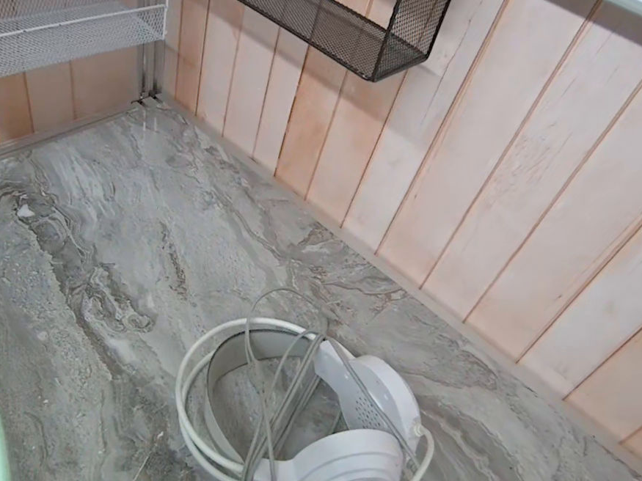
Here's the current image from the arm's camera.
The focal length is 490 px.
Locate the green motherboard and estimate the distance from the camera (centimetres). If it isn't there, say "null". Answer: null
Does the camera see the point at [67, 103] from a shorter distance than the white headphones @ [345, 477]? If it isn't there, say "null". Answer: nope
